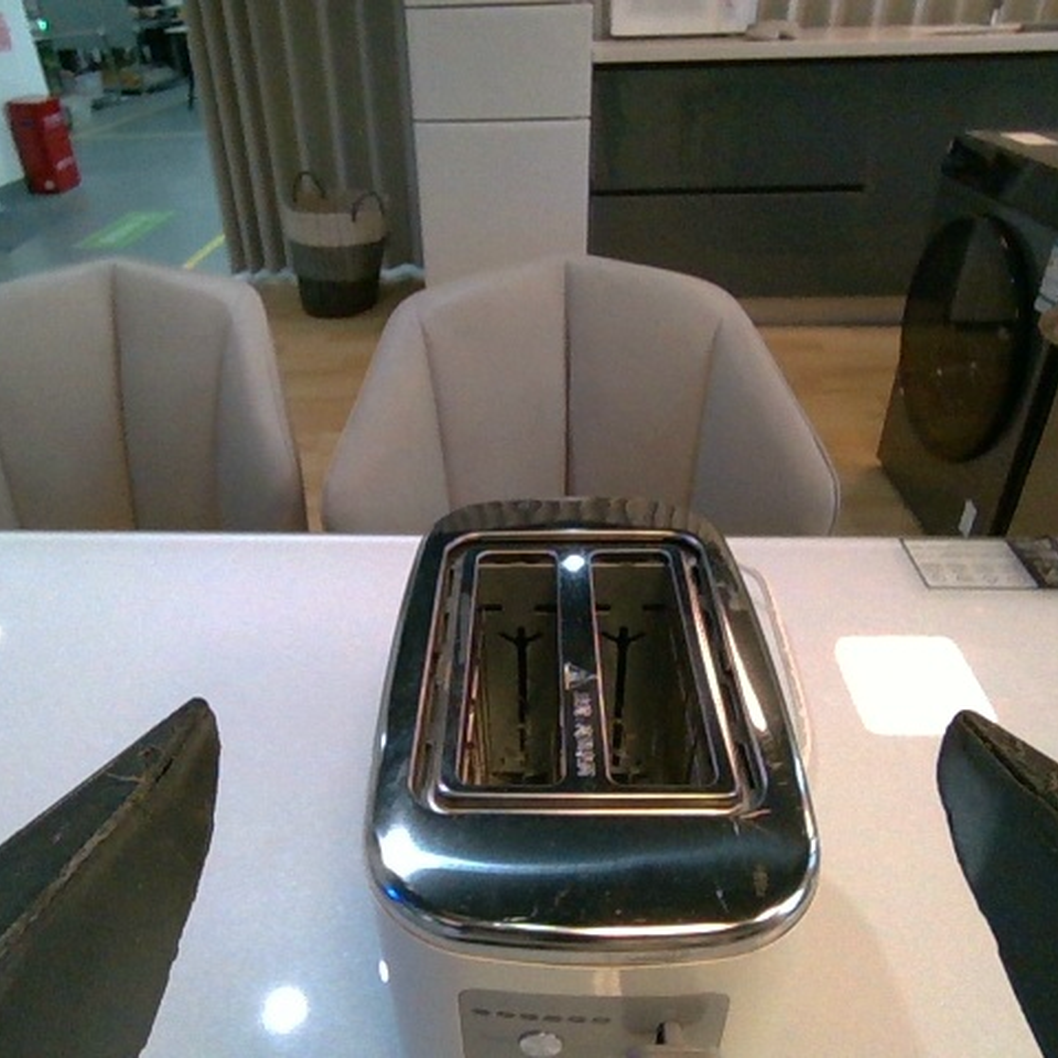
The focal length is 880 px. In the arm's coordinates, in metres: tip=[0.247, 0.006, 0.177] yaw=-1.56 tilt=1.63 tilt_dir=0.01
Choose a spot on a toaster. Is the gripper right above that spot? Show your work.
Toaster: at (589, 838)
Spot straight below the gripper: below the picture
Gap right in the picture ≈ 0.014 m
Gap up in the picture ≈ 0.128 m
Picture right, in the arm's axes = (cos(yaw), sin(yaw)) = (cos(-1.56), sin(-1.56)) = (0.011, -1.000)
Picture up, in the arm's axes = (-sin(yaw), cos(yaw)) = (1.000, 0.011)
Move = gap right × picture right + gap up × picture up = 0.014 × (0.011, -1.000) + 0.128 × (1.000, 0.011) = (0.128, -0.013) m
Goal = tip + move = (0.247, 0.006) + (0.128, -0.013) = (0.375, -0.007) m
Length of the move = √(0.128² + (-0.013)²) = 0.129 m
Lined up (within 0.02 m)? 0.129 ≥ 0.02, so no
